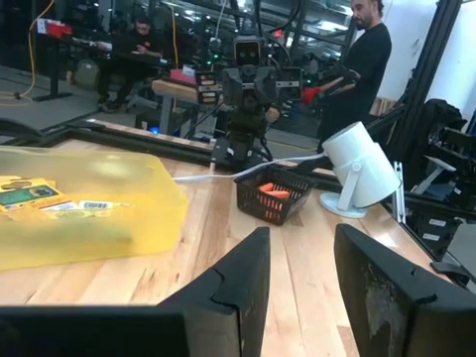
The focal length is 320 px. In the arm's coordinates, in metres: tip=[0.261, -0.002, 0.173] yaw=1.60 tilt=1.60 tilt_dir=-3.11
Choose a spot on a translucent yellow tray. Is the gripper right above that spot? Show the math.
Translucent yellow tray: at (4, 243)
Spot straight below the gripper: below the picture
Gap right in the picture ~ -0.237 m
Gap up in the picture ~ 0.168 m
Picture right, in the arm's axes = (cos(yaw), sin(yaw)) = (cos(1.60), sin(1.60)) = (-0.029, 1.000)
Picture up, in the arm's axes = (-sin(yaw), cos(yaw)) = (-1.000, -0.029)
Move = gap right * picture right + gap up * picture up = -0.237 * (-0.029, 1.000) + 0.168 * (-1.000, -0.029) = (-0.161, -0.242) m
Goal = tip + move = (0.261, -0.002) + (-0.161, -0.242) = (0.100, -0.244) m
Length of the move = sqrt((-0.161)**2 + (-0.242)**2) = 0.291 m
Lined up (within 0.02 m)? 0.291 >= 0.02, so no
